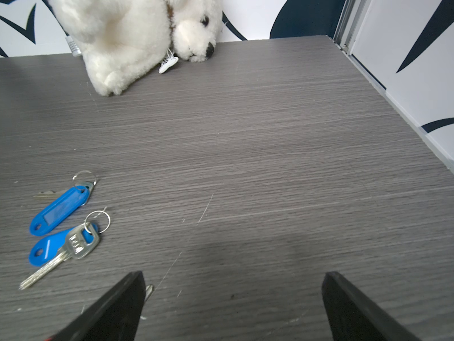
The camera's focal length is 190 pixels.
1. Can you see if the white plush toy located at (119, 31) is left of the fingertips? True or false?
true
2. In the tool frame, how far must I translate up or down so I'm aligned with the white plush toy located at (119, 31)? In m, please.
0.128 m up
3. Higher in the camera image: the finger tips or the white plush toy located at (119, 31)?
the white plush toy located at (119, 31)
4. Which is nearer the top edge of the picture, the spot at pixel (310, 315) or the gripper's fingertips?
the gripper's fingertips
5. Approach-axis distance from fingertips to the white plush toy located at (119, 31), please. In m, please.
approx. 0.222 m
